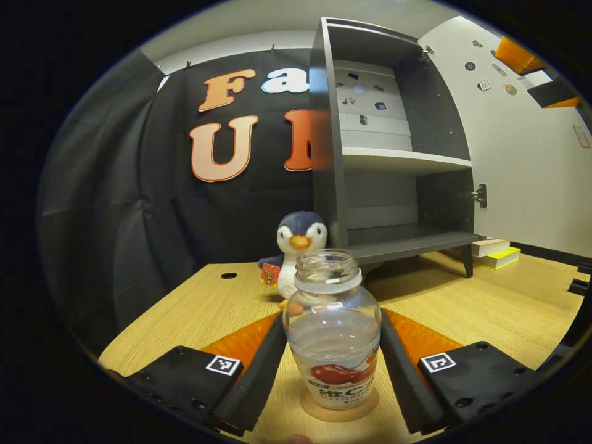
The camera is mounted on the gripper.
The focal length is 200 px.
Q1. distance from camera to the spot at pixel 439,158?
A: 0.088 meters B: 0.161 meters C: 0.297 meters
A1. C

Q2. distance camera the spot at pixel 441,142
A: 0.693 meters B: 0.412 meters
A2. B

Q3. I'd like to know the distance between the spot at pixel 475,164 and the spot at pixel 464,301.
A: 1.289 meters B: 0.677 meters C: 0.356 meters D: 0.187 meters
A3. C

Q4. What distance separates the spot at pixel 464,301 from the camera?
A: 0.066 meters B: 0.509 meters C: 0.258 meters D: 0.130 meters
A4. C

Q5. By what amount is the spot at pixel 214,162 deeper than the spot at pixel 253,328?
A: 2.458 meters B: 1.180 meters C: 0.567 meters D: 5.118 meters
A5. C

